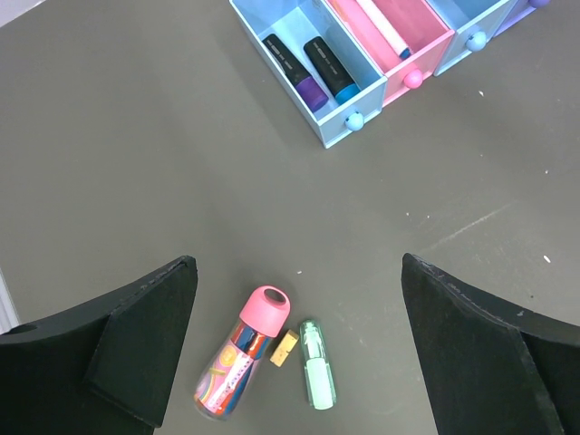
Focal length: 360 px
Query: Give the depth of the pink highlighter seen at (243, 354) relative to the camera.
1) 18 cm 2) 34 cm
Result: 2
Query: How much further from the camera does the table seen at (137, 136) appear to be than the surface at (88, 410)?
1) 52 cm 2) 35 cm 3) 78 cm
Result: 2
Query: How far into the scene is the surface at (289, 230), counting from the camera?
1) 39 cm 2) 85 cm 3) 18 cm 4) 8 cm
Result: 1
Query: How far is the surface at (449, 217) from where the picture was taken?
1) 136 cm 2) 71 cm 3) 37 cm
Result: 3
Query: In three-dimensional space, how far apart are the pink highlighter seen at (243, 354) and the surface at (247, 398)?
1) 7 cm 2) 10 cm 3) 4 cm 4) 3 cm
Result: 1
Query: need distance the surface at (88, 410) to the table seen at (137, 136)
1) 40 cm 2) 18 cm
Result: 1
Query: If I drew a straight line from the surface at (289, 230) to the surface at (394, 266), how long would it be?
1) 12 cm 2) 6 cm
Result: 1
